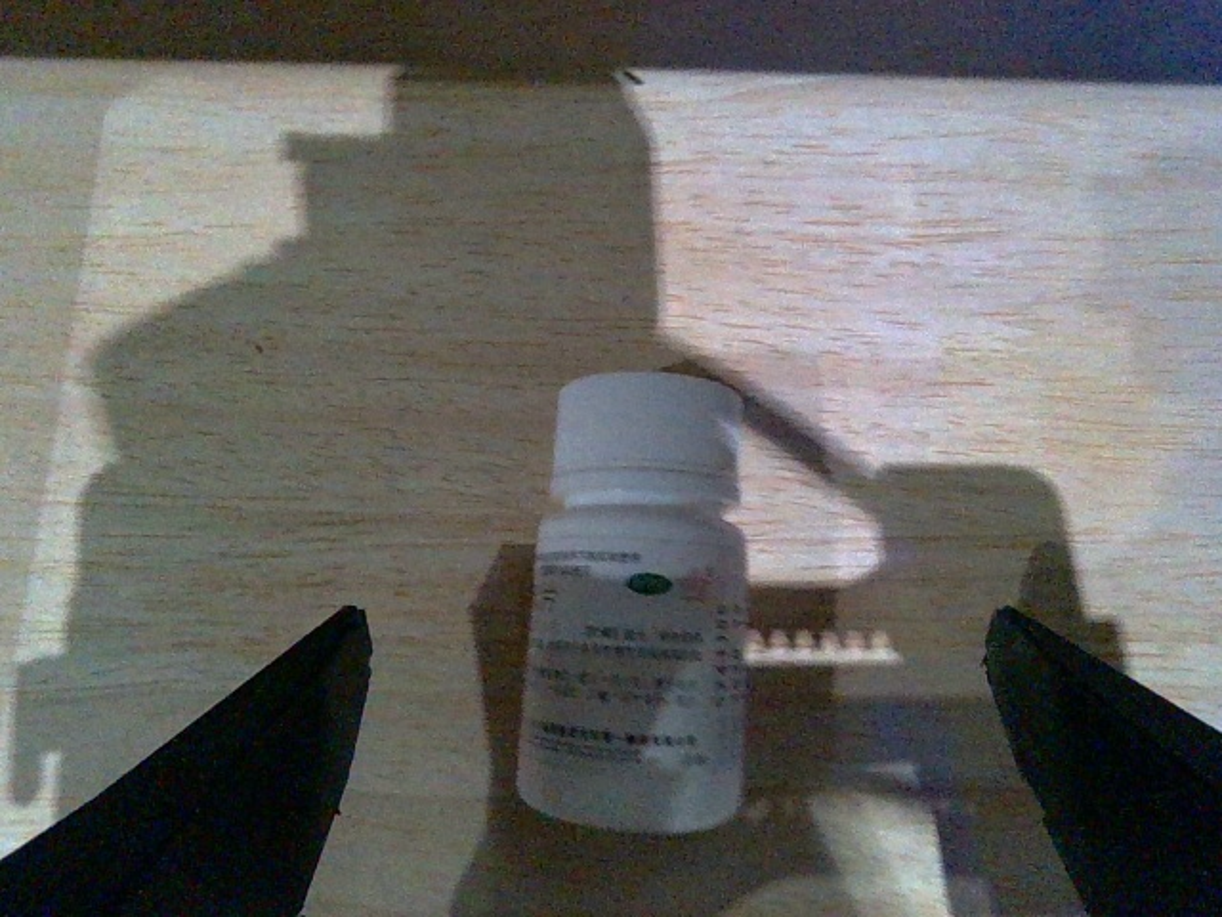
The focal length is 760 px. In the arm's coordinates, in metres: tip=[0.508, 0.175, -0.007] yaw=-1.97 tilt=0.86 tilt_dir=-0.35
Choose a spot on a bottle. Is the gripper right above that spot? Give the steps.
Bottle: at (634, 631)
Spot straight below the gripper: (671, 638)
Gap right in the picture ≈ -0.004 m
Gap up in the picture ≈ 0.000 m
Picture right, in the arm's axes = (cos(yaw), sin(yaw)) = (cos(-1.97), sin(-1.97)) = (-0.389, -0.921)
Picture up, in the arm's axes = (-sin(yaw), cos(yaw)) = (0.921, -0.389)
Move = gap right × picture right + gap up × picture up = -0.004 × (-0.389, -0.921) + 0.000 × (0.921, -0.389) = (0.002, 0.004) m
New position = tip + move = (0.508, 0.175) + (0.002, 0.004) = (0.510, 0.179) m
Distance to move = √(0.002² + 0.004²) = 0.004 m
Lined up (within 0.02 m)? 0.004 < 0.02, so yes
